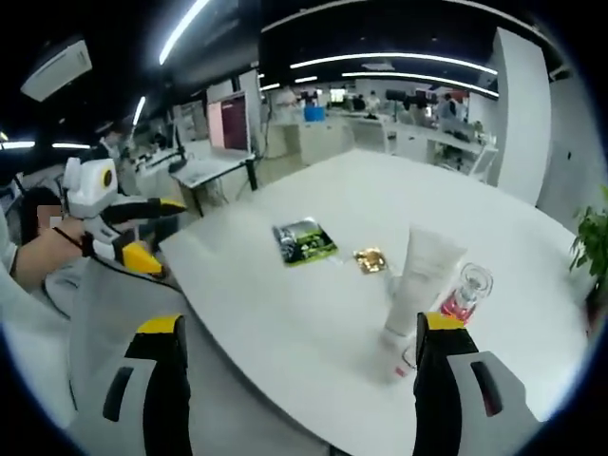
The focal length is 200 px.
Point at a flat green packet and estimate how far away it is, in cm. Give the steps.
Location: (304, 240)
Edges: (279, 247), (326, 235)
Apparent size = √((326 - 279)² + (247 - 235)²) = 49 px
Real size ≈ 11.3 cm
Distance from the camera = focal length · real size / apparent size = 200 · 11.3 / 49 = 46.1 cm
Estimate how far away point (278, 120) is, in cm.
328.5
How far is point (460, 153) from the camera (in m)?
2.243
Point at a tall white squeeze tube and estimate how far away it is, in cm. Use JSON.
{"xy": [419, 282], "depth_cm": 17.5}
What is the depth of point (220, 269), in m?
0.411
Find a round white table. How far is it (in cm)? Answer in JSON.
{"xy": [313, 313], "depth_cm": 31.0}
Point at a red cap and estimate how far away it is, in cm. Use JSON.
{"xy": [465, 292], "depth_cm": 13.5}
